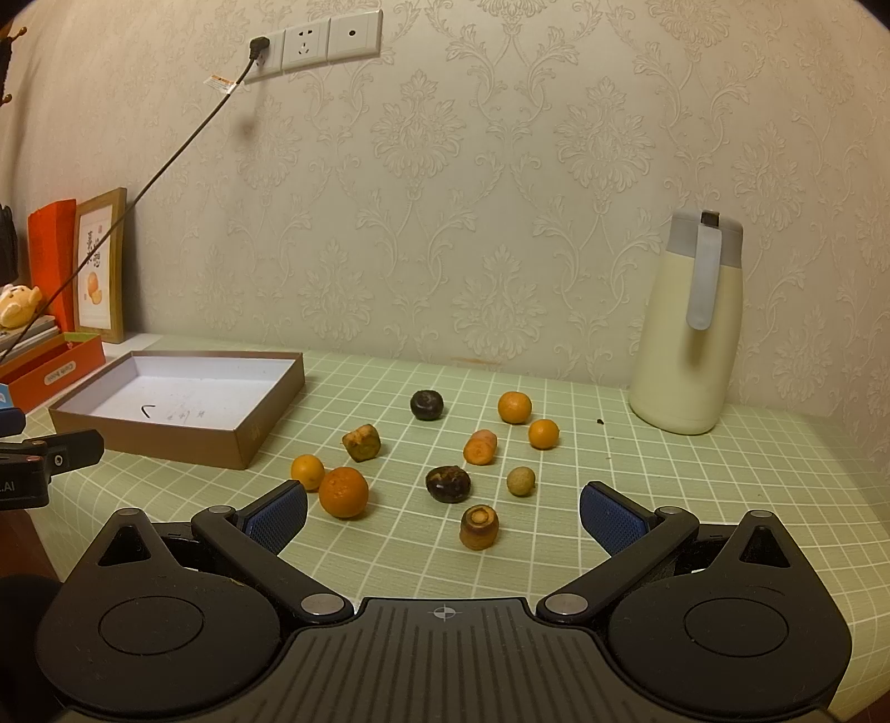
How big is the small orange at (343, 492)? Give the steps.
Actual size ≈ 4.3 cm
Edge pixels: (343, 467), (343, 518)
Size in the image = 518 - 467 = 51 px
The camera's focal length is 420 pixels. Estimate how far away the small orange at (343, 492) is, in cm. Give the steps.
Distance from the camera = focal length * actual size / size in the image = 420 * 4.3 / 51 = 35.4 cm
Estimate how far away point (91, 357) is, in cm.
58.4
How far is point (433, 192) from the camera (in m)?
0.566
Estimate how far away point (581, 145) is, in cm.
48.8
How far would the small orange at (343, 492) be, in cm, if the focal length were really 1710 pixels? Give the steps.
Distance from the camera = focal length * actual size / size in the image = 1710 * 4.3 / 51 = 144.2 cm
